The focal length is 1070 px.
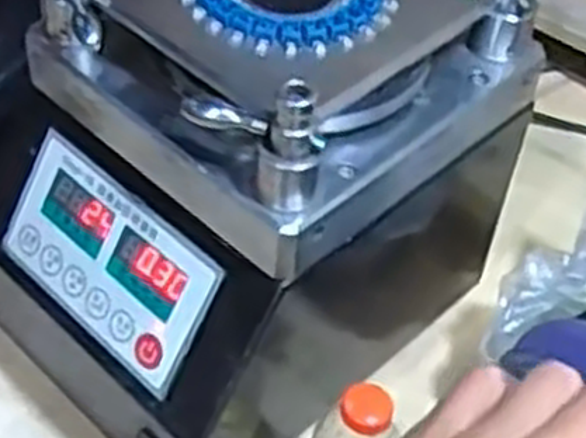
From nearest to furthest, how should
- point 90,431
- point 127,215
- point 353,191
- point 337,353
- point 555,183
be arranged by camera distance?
point 353,191 → point 127,215 → point 90,431 → point 337,353 → point 555,183

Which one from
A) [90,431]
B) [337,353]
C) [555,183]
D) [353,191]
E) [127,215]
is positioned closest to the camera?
[353,191]

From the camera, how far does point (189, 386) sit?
22.97 inches

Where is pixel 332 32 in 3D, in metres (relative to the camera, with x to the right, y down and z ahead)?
(0.020, -0.098, 0.562)

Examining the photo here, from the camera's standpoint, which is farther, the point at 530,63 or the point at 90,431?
the point at 90,431

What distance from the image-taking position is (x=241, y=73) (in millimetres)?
546

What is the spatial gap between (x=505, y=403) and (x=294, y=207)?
7.12 inches

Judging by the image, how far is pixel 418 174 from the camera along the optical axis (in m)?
0.602

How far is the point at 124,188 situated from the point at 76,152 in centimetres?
4.8

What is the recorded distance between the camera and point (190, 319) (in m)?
0.580

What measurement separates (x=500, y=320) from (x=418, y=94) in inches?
6.85

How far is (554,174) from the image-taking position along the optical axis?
90.8cm

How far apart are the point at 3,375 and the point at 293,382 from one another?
0.652 feet

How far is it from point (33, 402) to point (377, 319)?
0.854 ft

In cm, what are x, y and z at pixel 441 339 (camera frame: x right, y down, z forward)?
(10.6, 8.6, 77.7)

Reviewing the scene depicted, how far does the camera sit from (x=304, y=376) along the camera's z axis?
73.7cm

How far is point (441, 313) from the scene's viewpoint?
0.803 meters

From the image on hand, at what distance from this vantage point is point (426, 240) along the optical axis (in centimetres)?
80.5

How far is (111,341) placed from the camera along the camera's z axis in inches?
24.02

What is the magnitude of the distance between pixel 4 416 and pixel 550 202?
1.535 feet

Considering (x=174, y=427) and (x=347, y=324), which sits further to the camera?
(x=347, y=324)

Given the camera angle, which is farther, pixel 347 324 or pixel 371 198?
pixel 347 324

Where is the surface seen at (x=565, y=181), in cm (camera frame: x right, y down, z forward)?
(22.4, -3.1, 90.3)
